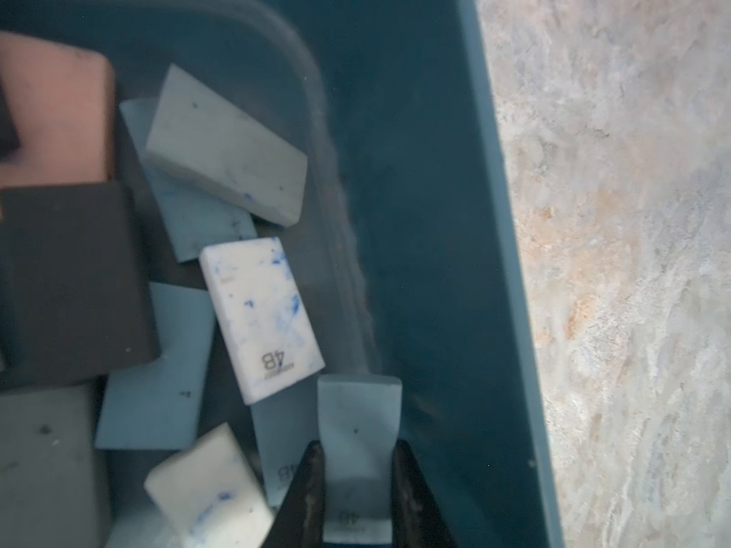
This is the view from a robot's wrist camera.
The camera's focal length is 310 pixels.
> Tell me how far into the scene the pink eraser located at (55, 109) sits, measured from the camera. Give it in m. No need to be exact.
Approximately 0.08 meters
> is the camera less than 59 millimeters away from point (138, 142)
No
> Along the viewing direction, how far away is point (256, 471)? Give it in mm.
Approximately 105 millimeters
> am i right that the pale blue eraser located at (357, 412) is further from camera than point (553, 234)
No
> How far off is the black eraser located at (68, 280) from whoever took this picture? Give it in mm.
Approximately 73 millimeters
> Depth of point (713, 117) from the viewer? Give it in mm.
Approximately 250 millimeters
